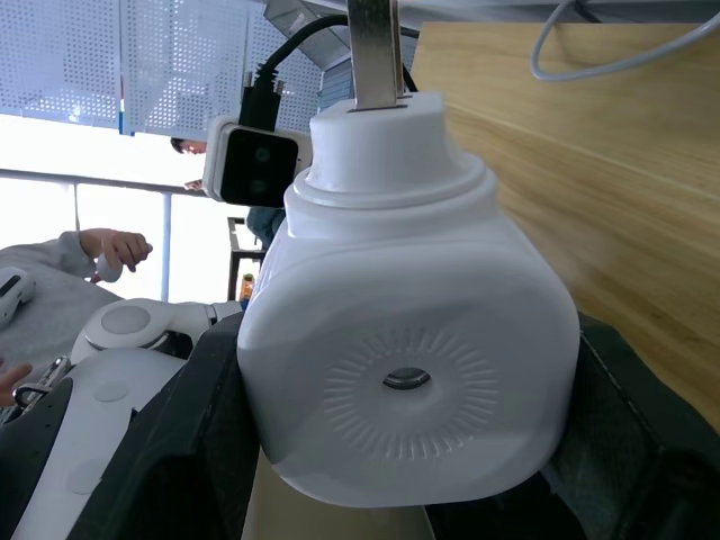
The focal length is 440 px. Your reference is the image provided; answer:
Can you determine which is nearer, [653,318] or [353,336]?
[353,336]

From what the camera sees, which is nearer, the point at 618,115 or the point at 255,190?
the point at 255,190

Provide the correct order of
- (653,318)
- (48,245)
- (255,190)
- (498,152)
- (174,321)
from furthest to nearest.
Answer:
(48,245) > (498,152) > (174,321) > (653,318) > (255,190)

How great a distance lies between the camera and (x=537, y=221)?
0.420 metres

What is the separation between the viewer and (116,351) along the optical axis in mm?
344

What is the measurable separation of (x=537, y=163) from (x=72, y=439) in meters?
0.431

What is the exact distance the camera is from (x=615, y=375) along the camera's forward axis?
66 millimetres

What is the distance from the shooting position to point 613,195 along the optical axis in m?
0.343

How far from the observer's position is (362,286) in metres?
0.065

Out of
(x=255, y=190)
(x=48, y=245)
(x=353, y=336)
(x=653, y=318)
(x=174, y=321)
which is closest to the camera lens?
(x=353, y=336)

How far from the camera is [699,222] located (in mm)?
286

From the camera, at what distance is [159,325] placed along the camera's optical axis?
38.3cm

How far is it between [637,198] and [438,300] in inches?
12.99

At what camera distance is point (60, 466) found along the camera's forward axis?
0.244m

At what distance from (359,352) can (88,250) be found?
1.069m

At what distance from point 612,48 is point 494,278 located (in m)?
0.385

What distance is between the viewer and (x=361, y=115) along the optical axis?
0.069m

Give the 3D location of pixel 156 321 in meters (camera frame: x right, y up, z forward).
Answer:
(-0.181, -0.048, 0.387)

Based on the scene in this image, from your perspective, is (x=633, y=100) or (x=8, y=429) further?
(x=633, y=100)

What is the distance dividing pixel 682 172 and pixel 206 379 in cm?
34.4

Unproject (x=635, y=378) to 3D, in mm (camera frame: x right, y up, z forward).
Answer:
(41, -17, 65)

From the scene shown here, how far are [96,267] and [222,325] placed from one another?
1037 millimetres

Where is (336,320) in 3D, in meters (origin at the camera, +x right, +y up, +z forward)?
(-0.004, -0.008, 0.067)
